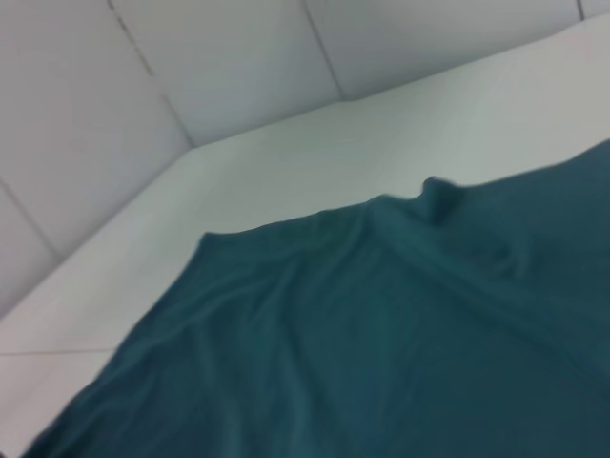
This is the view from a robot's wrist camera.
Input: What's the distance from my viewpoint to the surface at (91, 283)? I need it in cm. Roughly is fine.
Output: That's 83 cm.
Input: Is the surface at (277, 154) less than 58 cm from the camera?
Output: no
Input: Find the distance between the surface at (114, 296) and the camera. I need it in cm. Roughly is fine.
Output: Maybe 75 cm.
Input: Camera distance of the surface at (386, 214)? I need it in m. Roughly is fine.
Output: 0.56 m.
